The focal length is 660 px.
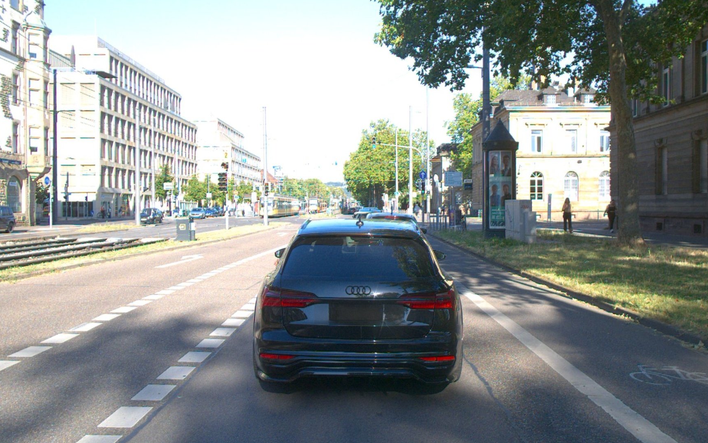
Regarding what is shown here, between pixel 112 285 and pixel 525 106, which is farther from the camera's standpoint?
pixel 525 106

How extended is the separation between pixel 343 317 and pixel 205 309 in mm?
5323

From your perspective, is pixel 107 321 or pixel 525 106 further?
pixel 525 106

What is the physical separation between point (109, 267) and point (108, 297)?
19.3 ft

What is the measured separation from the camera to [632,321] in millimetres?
9410

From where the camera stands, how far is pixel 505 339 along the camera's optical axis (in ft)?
26.5

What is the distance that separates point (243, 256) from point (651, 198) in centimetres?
2070

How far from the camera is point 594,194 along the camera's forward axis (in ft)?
208

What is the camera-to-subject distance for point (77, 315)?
9.29 metres

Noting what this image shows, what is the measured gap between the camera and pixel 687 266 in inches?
577

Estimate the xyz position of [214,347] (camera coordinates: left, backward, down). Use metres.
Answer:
(1.57, -7.54, 1.36)

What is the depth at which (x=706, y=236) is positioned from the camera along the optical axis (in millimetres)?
26223

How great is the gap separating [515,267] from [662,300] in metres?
7.26

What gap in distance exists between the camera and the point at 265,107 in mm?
50237

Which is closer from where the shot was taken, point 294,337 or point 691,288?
point 294,337

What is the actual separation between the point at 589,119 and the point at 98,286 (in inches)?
2313

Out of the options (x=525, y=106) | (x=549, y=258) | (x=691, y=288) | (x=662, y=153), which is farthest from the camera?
(x=525, y=106)

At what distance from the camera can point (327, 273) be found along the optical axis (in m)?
5.23

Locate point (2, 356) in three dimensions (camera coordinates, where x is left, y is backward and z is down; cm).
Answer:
(361, -690, 132)

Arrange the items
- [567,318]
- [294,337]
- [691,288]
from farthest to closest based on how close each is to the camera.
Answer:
[691,288], [567,318], [294,337]

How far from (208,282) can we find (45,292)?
3.17 metres

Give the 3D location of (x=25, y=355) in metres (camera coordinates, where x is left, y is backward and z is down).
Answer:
(3.41, -6.98, 1.33)

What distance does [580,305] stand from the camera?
1108 centimetres
